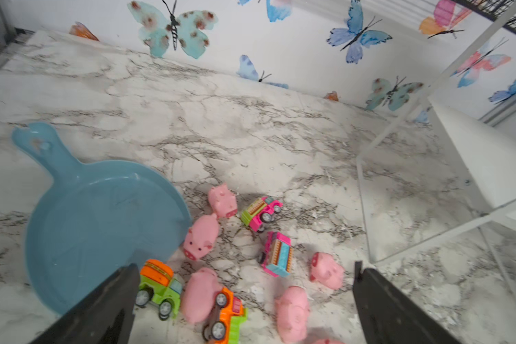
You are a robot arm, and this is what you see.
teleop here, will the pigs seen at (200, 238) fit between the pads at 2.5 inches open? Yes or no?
yes
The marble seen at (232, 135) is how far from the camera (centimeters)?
Estimated at 39.3 centimeters.
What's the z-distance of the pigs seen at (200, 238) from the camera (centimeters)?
Its depth is about 24.9 centimeters.
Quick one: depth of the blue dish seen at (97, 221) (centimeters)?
Roughly 24.4 centimeters.
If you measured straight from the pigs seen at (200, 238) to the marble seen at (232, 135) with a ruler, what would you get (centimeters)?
Estimated: 18.3 centimeters.
